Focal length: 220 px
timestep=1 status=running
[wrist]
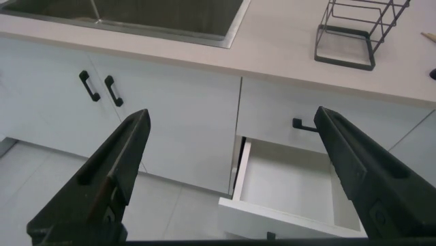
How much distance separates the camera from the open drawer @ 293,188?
27.1 inches.
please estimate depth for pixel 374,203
3.2 inches.
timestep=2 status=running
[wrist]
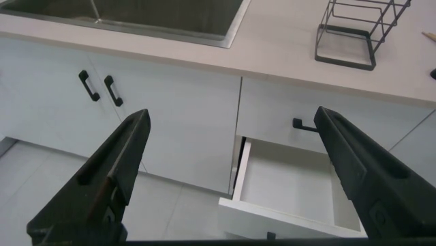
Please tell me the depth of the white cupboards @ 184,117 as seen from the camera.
23.0 inches.
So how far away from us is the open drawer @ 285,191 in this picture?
26.7 inches.
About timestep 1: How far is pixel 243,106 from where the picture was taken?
19.6 inches.
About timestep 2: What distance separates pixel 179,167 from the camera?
32.3 inches.
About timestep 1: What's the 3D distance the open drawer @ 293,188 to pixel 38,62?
31.3 inches.
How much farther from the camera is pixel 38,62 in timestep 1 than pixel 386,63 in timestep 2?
5.0 inches.
